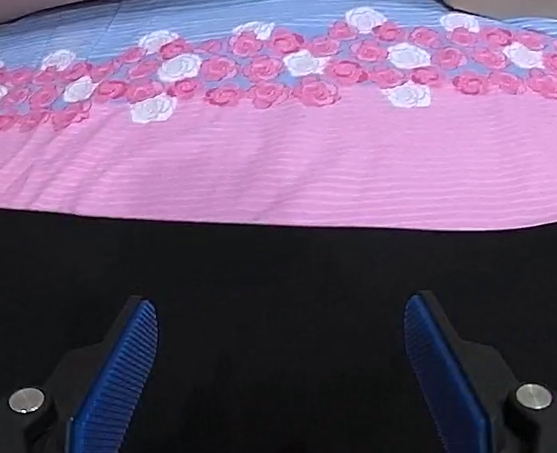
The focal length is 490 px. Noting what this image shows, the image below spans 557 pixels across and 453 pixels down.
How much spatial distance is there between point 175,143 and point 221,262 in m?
0.12

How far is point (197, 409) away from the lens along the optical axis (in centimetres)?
19.7

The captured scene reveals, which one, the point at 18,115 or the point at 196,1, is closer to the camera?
the point at 18,115

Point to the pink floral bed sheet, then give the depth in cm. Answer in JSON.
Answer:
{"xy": [361, 149], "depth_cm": 31.2}

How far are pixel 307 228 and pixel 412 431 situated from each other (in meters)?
0.12

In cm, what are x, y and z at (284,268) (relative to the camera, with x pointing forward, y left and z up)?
(24.6, -0.3, -2.1)

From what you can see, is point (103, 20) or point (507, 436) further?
point (103, 20)

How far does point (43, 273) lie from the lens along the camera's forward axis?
24.4cm

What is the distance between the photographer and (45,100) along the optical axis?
0.38 metres

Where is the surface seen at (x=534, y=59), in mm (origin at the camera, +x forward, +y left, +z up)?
(369, -225, 140)

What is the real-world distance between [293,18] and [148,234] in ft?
0.86

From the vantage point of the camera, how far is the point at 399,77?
0.37 meters

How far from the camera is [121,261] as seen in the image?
251mm

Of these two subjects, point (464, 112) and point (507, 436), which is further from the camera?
point (464, 112)

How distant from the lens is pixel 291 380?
0.671 feet

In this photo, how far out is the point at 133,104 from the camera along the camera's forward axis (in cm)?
36.1

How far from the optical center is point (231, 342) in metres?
0.22

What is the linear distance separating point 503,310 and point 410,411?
0.07 meters
